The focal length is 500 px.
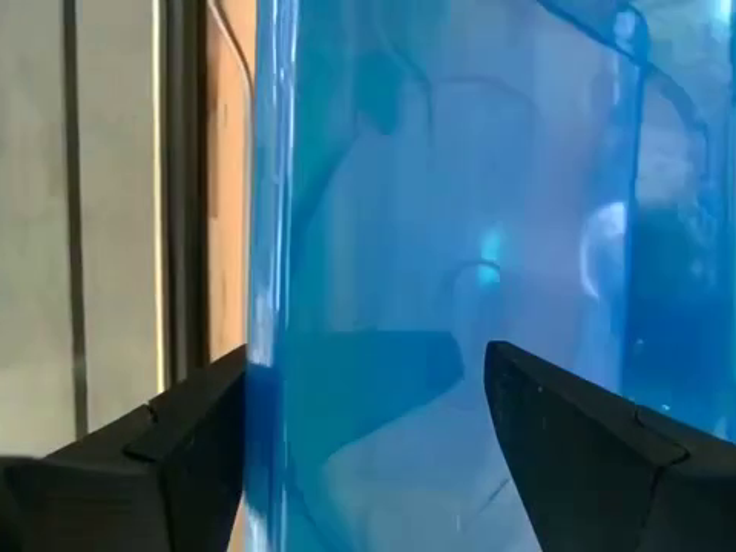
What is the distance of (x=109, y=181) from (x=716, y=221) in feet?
5.597

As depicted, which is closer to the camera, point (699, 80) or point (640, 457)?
point (640, 457)

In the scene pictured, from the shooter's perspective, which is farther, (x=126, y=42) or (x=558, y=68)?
(x=126, y=42)

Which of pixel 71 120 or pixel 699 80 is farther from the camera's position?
pixel 71 120

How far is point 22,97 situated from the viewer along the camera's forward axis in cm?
173.6

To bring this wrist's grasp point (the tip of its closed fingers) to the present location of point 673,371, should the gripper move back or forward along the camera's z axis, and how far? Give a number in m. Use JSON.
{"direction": "forward", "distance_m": 0.071}

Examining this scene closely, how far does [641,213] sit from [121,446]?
0.181 m

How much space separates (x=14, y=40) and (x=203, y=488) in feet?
7.505

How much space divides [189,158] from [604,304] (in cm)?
22.2

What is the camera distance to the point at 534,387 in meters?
0.086

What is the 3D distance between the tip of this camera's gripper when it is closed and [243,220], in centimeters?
18.6

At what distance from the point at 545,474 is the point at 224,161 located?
0.244m

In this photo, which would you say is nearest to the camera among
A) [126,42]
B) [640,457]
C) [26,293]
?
[640,457]

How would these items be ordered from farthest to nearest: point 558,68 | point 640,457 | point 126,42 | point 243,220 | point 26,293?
point 26,293 → point 126,42 → point 243,220 → point 558,68 → point 640,457

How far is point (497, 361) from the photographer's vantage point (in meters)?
0.101

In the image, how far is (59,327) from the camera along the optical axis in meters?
1.727

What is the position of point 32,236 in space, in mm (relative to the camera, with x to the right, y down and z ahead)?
(-1257, -147, 1763)

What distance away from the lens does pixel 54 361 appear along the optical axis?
174.8 cm

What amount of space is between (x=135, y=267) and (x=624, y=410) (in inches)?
64.97

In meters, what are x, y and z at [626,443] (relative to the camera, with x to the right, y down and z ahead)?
(0.033, 0.021, 0.065)

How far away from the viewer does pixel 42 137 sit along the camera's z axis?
170.1cm

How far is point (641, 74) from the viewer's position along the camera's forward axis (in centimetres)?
18.0

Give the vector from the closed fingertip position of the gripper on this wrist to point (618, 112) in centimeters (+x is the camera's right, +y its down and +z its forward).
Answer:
(8.5, -7.7, 7.0)

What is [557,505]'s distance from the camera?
0.265ft

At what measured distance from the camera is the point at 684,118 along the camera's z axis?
0.586 ft

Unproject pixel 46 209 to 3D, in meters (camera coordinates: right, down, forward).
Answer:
(-1.169, -0.243, 1.715)

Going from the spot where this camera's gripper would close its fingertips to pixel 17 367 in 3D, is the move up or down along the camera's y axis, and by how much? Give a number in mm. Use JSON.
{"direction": "down", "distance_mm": 342}
